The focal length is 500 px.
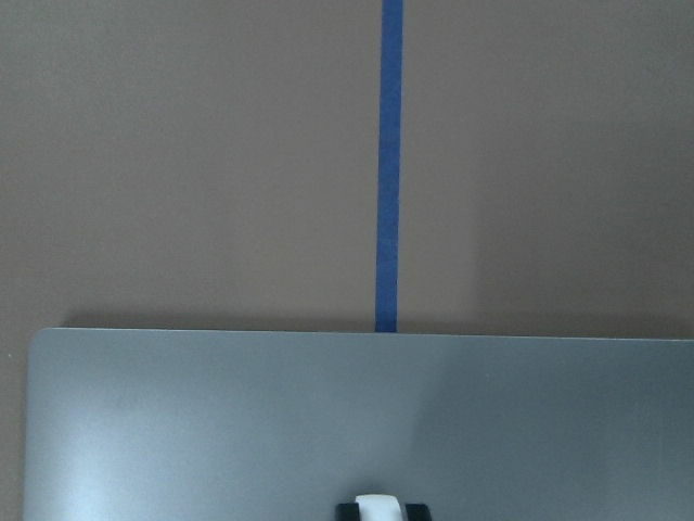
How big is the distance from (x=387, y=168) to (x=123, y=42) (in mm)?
141

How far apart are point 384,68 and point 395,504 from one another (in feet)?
0.613

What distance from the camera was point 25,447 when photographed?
0.722 feet

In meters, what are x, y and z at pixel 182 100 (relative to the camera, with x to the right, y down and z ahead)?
(-0.078, -0.077, 0.239)

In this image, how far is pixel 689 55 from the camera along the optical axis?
0.235 metres

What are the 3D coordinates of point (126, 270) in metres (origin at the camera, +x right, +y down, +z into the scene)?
(-0.103, 0.004, 0.235)

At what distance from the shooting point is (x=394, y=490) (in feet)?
0.707

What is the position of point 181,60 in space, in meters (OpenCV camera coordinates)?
(-0.079, -0.096, 0.240)

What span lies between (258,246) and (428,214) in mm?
81

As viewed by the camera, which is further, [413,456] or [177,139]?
[177,139]

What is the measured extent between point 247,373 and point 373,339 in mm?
57

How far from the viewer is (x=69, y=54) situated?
241mm

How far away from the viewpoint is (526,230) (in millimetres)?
233

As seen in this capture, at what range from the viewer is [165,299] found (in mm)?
234

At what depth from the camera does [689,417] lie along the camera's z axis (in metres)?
0.217

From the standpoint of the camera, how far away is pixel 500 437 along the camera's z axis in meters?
0.217

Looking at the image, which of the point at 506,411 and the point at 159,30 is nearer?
the point at 506,411

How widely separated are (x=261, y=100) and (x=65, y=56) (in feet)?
0.320

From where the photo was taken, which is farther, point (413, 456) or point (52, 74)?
point (52, 74)

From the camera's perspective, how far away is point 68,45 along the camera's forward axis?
0.791 feet
